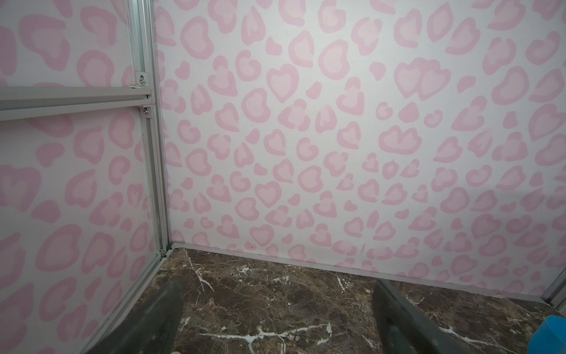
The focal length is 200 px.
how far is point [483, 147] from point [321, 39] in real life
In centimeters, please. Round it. 46
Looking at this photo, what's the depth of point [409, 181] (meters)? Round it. 0.52
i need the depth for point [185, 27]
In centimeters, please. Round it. 42
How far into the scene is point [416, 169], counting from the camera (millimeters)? 504
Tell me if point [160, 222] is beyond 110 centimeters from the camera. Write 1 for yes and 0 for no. 0
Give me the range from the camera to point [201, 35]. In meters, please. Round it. 0.42
